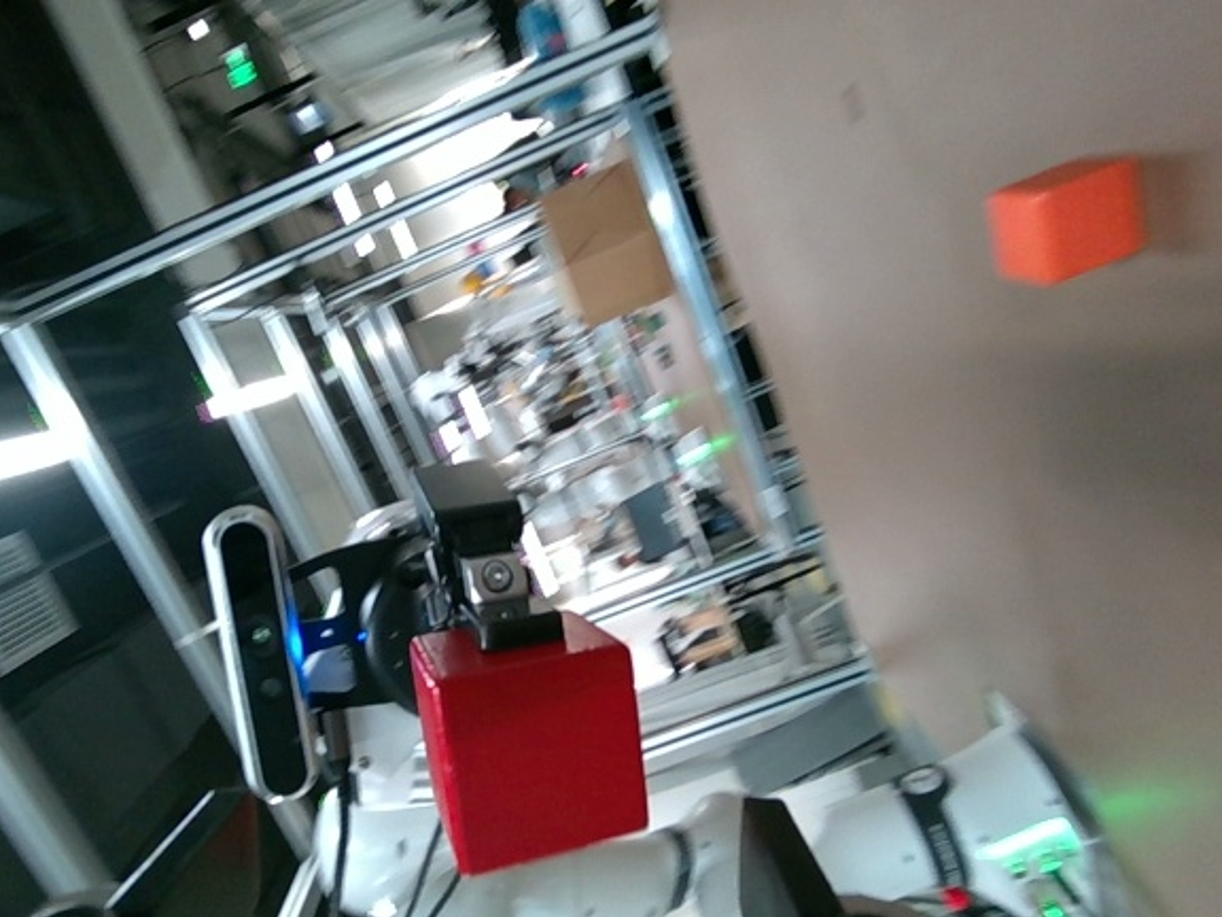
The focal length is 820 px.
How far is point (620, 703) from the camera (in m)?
0.145
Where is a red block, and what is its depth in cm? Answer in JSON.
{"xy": [533, 727], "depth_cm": 14.5}
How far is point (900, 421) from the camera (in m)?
0.875
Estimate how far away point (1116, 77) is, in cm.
39.9
